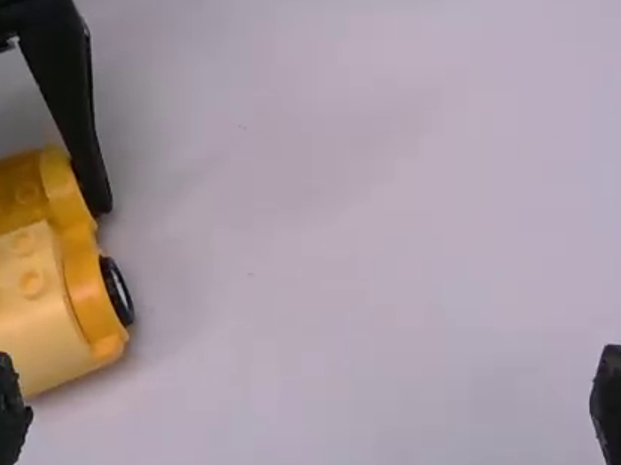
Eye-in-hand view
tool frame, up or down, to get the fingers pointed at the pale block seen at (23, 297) down
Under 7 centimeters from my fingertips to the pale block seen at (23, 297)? no
